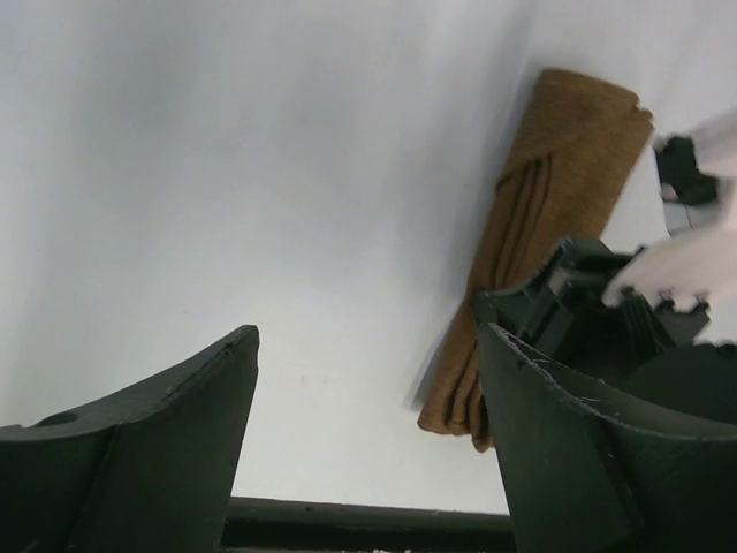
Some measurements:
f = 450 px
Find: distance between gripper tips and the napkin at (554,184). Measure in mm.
Looks like 193 millimetres.
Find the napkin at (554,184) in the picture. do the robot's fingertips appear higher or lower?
The robot's fingertips are lower in the picture.
